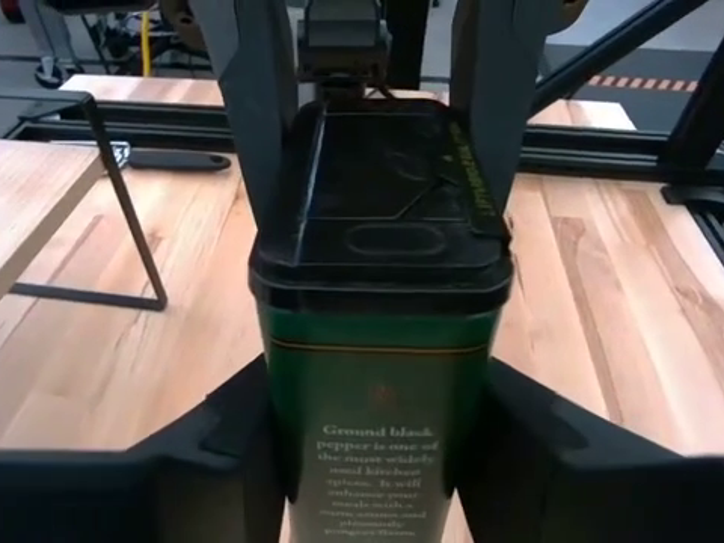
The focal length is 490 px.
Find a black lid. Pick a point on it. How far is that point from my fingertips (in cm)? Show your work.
Where the fingertips would meet: pixel (367, 362), depth ≈ 11.0 cm
Black lid: pixel (383, 240), depth ≈ 6.0 cm
Ahead = object depth − fingertip depth = 6.0 − 11.0 = -5.0 cm
Right of the fingertips ≈ -0.3 cm
Down from the fingertips ≈ -2.3 cm
Straight-line distance = √(ahead² + right² + down²) = √((-5.0)² + (-0.3)² + (-2.3)²) = 5.5 cm
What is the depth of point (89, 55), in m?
2.539
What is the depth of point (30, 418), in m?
0.331
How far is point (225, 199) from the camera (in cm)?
50.6
